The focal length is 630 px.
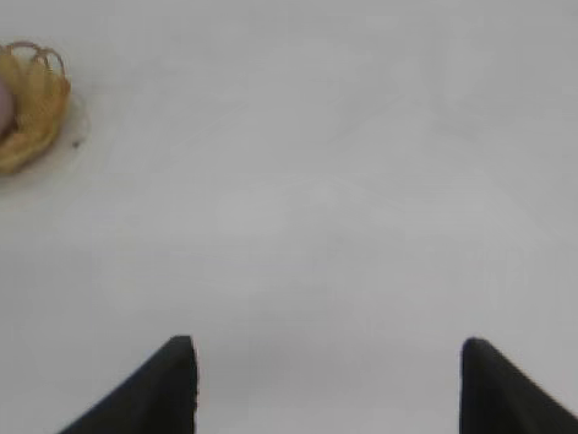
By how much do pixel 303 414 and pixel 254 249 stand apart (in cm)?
11.0

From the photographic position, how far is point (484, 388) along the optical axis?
4.01 inches

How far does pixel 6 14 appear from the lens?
55.3cm

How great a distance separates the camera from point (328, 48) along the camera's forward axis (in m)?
0.503

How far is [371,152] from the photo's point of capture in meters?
0.438

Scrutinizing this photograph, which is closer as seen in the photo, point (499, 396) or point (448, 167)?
point (499, 396)

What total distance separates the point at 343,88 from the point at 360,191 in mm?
99

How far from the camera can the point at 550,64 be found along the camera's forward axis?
47.5cm

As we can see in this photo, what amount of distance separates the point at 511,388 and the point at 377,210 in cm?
31.4

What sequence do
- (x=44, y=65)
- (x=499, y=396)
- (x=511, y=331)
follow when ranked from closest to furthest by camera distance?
(x=499, y=396), (x=511, y=331), (x=44, y=65)

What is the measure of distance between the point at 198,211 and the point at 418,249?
0.478 ft

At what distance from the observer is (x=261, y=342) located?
0.363 metres

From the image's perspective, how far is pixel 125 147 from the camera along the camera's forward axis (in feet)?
1.505

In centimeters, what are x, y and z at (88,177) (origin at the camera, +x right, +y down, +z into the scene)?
(-13.7, -2.7, 44.6)

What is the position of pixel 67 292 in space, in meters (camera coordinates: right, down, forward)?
(-0.134, 0.046, 0.394)

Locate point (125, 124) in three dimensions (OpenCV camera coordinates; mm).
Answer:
(-119, -68, 471)

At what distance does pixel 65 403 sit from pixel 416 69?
1.097 ft

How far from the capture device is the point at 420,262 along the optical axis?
38.4 cm

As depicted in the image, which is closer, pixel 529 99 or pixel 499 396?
pixel 499 396

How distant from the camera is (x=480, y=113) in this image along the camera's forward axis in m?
0.451

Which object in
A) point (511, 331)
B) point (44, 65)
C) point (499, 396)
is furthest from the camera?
point (44, 65)

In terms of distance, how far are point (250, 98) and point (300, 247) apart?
0.139 metres

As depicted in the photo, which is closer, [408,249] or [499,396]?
[499,396]
